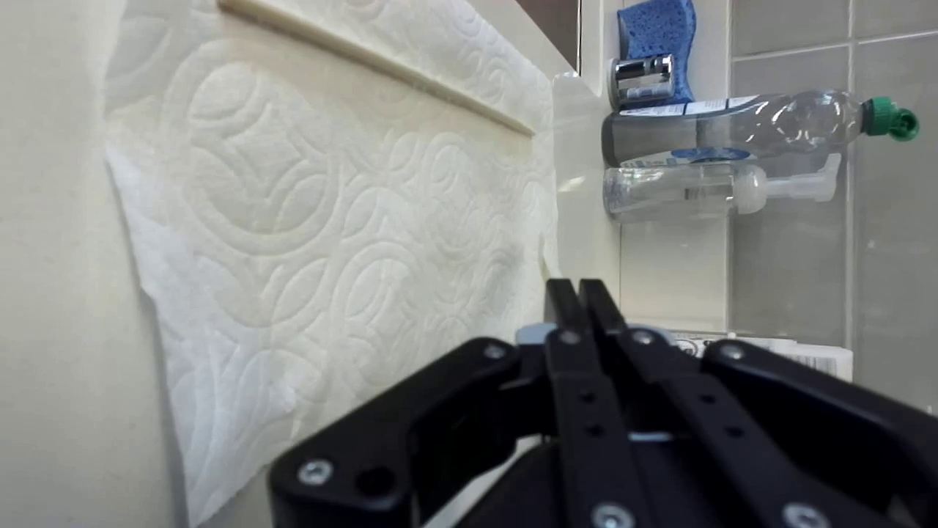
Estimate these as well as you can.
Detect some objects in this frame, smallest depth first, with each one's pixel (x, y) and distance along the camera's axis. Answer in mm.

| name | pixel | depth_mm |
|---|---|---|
| white paper towel | [311, 227] | 161 |
| clear plastic bottle | [753, 127] | 442 |
| clear plastic bottle | [631, 194] | 506 |
| blue sponge | [648, 28] | 527 |

